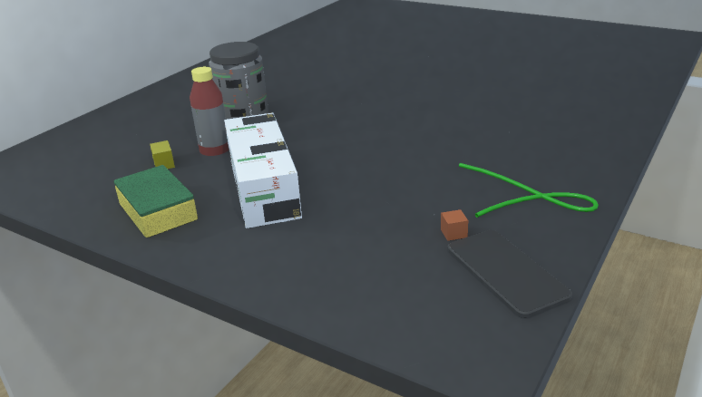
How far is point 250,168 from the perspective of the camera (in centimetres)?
85.5

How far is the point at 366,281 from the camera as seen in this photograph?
75.4cm

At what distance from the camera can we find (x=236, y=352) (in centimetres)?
182.8

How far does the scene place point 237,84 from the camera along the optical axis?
3.549ft

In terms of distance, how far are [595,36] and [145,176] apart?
105.0 cm

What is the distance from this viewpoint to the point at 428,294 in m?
0.730

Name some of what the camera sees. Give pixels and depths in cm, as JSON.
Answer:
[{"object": "box", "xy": [263, 170], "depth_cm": 84.7}, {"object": "block", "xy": [162, 154], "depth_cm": 100.3}, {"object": "cube", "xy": [453, 225], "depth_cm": 80.5}, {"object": "bottle", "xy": [208, 113], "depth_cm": 101.2}]

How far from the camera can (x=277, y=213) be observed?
862 millimetres

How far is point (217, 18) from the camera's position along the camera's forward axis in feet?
4.781

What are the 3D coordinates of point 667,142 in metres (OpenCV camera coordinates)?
(1.029, -0.181, 2.132)

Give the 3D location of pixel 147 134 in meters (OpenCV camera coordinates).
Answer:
(-0.348, -0.109, 1.130)

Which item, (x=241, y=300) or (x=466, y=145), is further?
(x=466, y=145)

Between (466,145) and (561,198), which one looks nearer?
(561,198)

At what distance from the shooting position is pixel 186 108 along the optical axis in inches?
48.14

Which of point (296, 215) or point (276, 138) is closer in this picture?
point (296, 215)

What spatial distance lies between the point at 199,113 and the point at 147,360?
2.488 ft

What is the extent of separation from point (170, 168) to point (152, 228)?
7.43 inches

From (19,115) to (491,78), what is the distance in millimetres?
852
